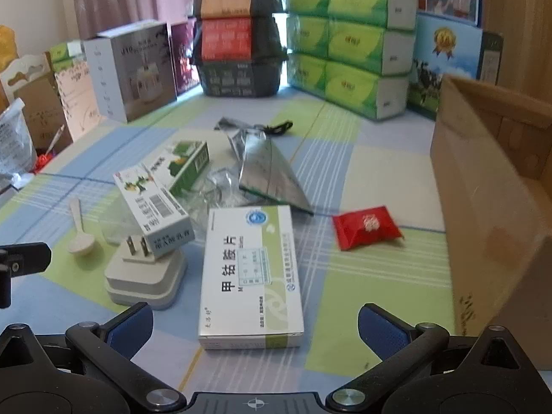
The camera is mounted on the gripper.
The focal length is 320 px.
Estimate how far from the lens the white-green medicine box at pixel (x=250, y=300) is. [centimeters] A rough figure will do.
22 cm.
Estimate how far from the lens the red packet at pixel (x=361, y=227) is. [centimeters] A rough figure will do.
29 cm.
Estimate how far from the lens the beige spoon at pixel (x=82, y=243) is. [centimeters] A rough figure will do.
30 cm.
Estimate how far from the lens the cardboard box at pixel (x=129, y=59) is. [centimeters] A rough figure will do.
50 cm.
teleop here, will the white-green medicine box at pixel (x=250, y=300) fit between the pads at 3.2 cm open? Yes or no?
No.
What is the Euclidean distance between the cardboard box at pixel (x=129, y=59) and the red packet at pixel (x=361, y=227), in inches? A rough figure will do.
20 in.
